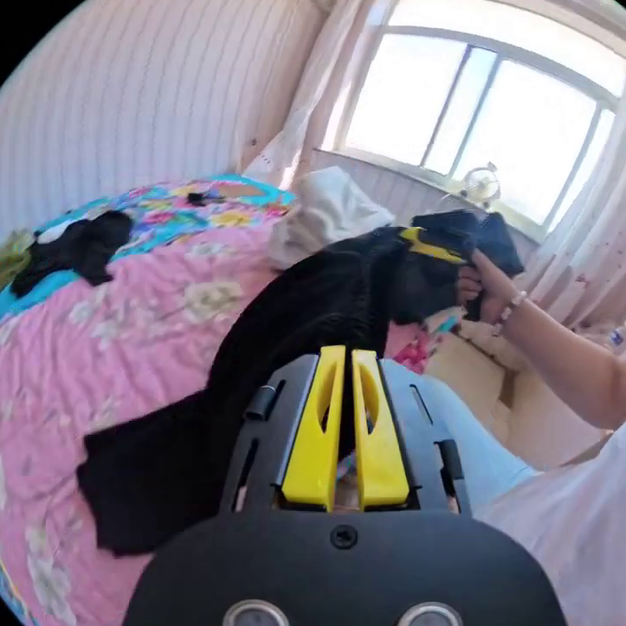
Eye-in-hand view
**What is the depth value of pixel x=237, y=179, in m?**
1.620 metres

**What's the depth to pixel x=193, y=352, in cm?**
45.0 centimetres

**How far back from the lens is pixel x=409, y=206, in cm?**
154.8 centimetres

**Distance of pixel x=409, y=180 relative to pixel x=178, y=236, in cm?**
145.8 centimetres

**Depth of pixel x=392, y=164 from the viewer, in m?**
1.606 metres

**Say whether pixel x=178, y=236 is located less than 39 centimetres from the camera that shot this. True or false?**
false

